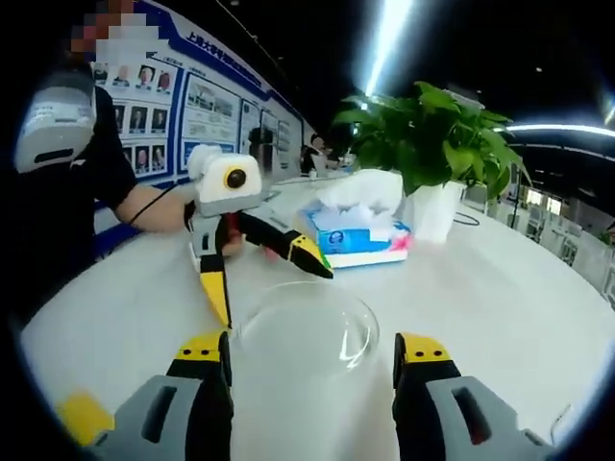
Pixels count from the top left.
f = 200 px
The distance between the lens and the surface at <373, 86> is 3206 millimeters.
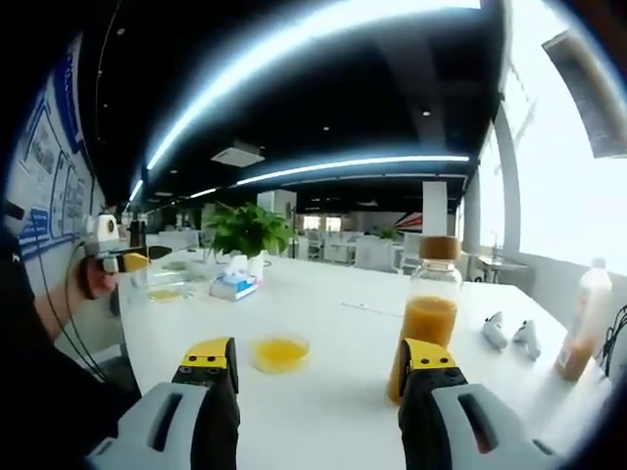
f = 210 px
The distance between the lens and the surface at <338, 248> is 4621 millimeters.
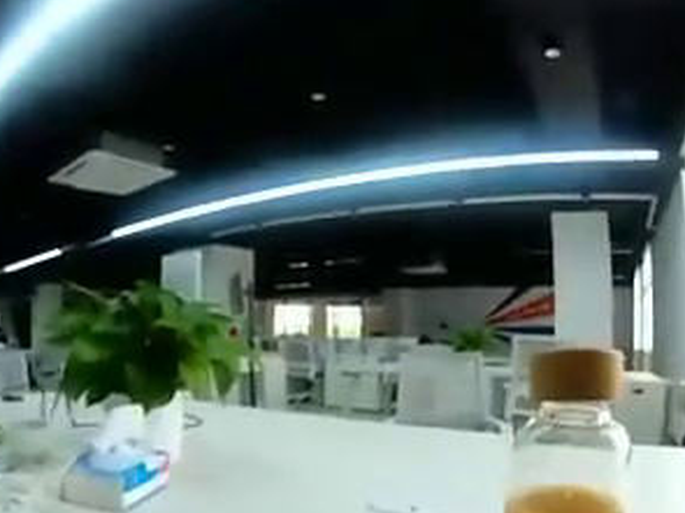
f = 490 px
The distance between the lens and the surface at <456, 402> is 2813 millimeters.
